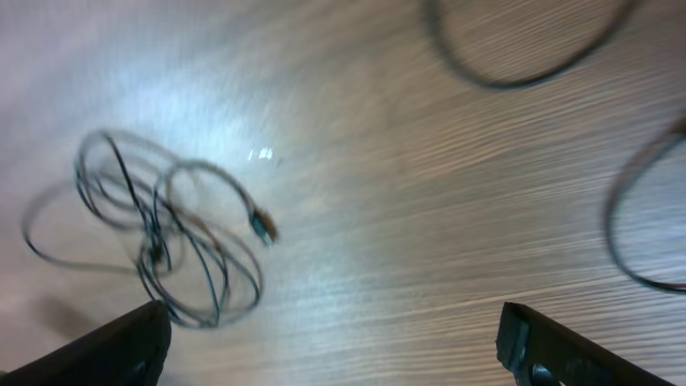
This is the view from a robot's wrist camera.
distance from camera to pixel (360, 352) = 35 cm
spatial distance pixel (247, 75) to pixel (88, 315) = 39 cm
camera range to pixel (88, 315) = 44 cm
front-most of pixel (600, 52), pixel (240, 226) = pixel (600, 52)
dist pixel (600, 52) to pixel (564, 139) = 6 cm
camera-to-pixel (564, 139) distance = 23 cm
